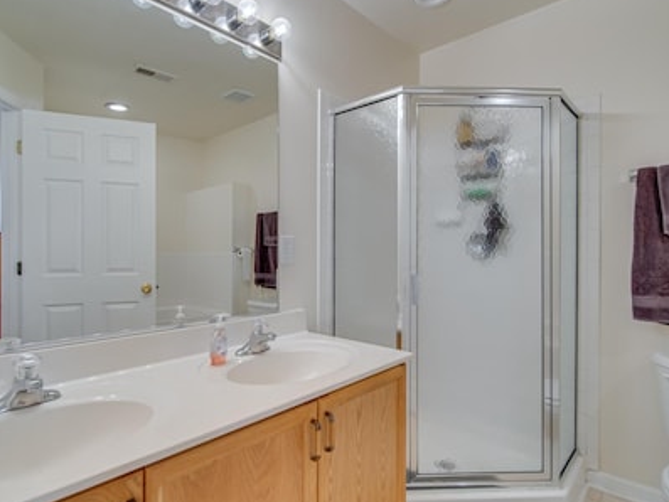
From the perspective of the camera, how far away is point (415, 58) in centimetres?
253

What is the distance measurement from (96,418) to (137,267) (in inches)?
19.8

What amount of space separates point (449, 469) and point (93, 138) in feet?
6.50

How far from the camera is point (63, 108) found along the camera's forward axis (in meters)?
1.12

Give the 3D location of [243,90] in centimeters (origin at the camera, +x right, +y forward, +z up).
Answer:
(-38, 159, 67)

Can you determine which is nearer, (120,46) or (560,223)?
(120,46)

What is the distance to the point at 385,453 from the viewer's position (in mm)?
1278

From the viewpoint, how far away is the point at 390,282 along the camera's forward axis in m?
1.82

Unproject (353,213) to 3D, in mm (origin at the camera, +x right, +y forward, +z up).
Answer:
(87, 1914, 188)

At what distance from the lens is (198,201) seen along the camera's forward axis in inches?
56.0

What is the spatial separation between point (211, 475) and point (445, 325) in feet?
4.66

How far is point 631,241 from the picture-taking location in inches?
73.6

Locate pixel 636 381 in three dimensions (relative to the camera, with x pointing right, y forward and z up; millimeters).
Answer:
(1416, 1857, -616)

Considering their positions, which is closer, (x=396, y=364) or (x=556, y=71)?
(x=396, y=364)

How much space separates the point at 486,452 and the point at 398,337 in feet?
2.41

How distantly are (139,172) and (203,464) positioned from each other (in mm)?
942

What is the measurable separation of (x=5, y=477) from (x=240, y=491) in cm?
49

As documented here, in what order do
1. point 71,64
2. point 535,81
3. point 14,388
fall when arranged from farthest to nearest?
point 535,81 > point 71,64 > point 14,388

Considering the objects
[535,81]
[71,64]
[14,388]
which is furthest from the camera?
[535,81]

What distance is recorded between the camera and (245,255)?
5.24 ft

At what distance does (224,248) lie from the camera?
153cm

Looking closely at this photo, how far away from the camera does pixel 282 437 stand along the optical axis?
94 centimetres

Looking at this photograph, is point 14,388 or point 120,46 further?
point 120,46
